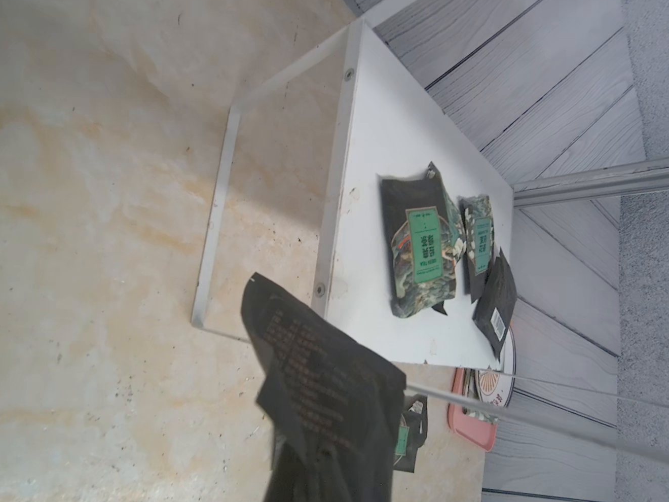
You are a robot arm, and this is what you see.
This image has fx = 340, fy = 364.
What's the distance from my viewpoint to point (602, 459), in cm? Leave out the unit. 70.3
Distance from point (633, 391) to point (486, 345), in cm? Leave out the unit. 56.4
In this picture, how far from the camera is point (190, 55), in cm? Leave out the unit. 29.8
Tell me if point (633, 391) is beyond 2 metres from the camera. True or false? false
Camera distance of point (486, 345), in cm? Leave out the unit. 35.5
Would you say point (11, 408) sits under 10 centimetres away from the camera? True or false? false
